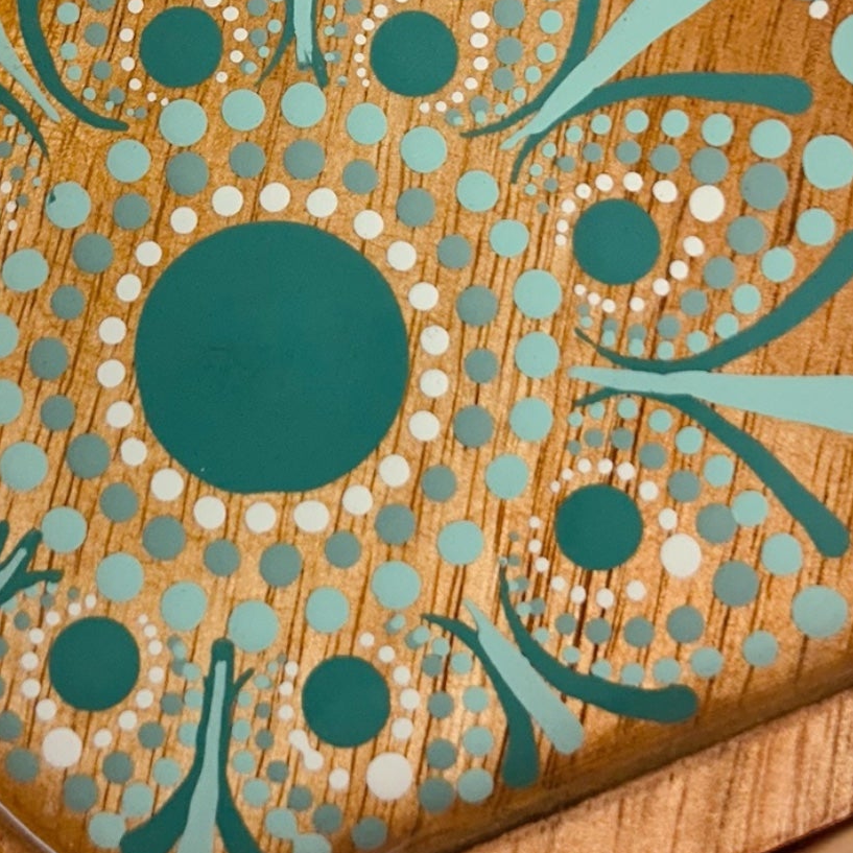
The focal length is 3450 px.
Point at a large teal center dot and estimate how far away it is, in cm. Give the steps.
Location: (271, 357)
Edges: (148, 420), (394, 294)
Apparent size = √((394 - 148)² + (420 - 294)²) = 276 px
Physical size ≈ 1.8 cm
Distance from the camera = focal length · physical size / apparent size = 3450 · 1.8 / 276 = 22.5 cm
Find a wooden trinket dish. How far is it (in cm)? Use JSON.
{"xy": [316, 104], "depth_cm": 22.7}
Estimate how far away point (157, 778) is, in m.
0.225
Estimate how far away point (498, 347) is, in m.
0.224
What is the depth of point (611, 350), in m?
0.223
